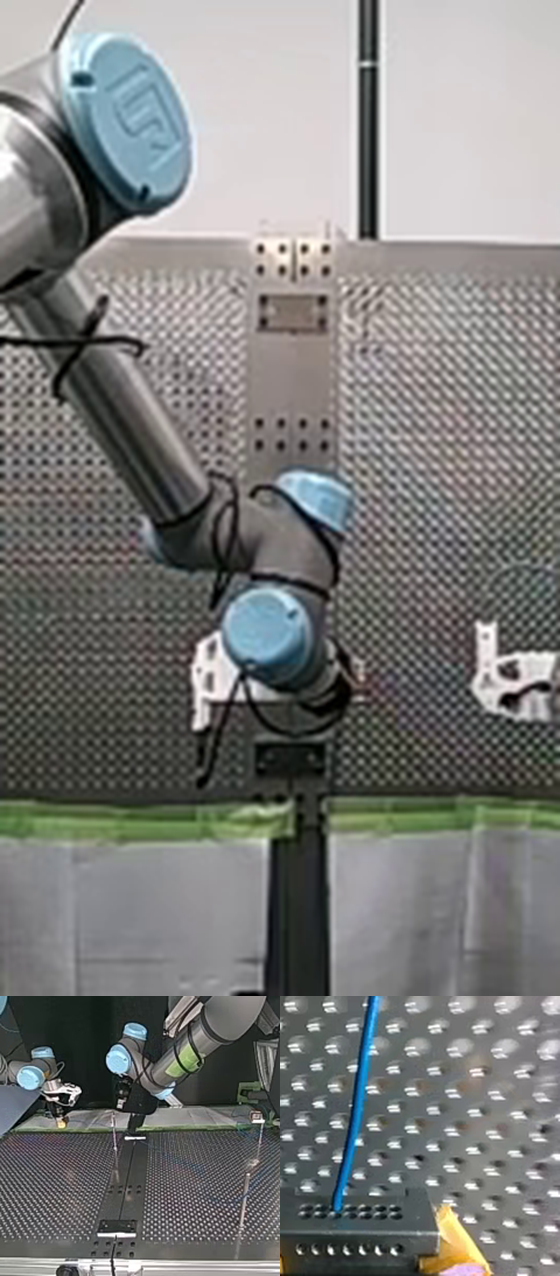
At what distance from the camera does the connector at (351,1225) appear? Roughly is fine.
approximately 112 millimeters
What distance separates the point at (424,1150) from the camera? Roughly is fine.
approximately 262 millimeters
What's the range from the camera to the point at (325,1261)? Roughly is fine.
approximately 112 millimeters
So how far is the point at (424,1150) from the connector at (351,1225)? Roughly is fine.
approximately 151 millimeters
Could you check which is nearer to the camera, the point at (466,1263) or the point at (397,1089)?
the point at (466,1263)
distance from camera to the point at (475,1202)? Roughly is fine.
approximately 269 millimeters
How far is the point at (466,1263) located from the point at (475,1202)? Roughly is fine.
approximately 155 millimeters
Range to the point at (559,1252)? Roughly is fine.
approximately 274 millimeters
